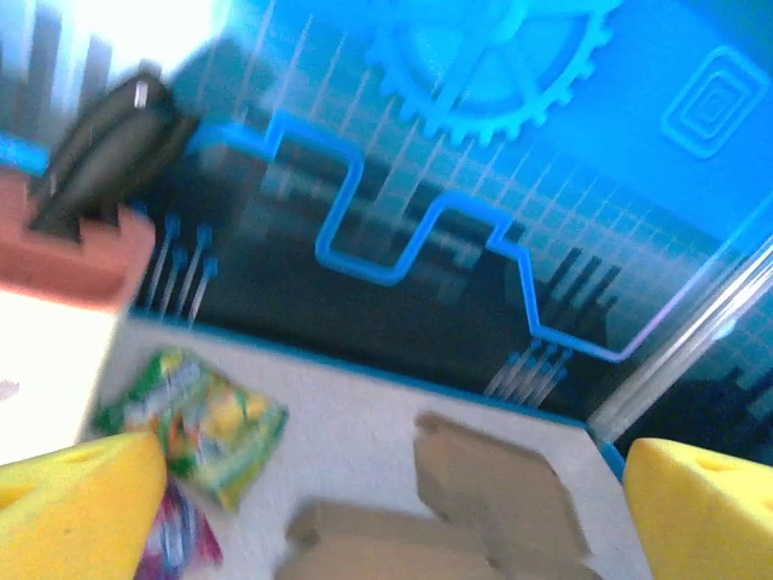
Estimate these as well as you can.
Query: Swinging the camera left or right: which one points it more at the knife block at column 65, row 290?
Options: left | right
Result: left
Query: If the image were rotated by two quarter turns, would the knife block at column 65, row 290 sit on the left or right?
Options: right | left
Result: right
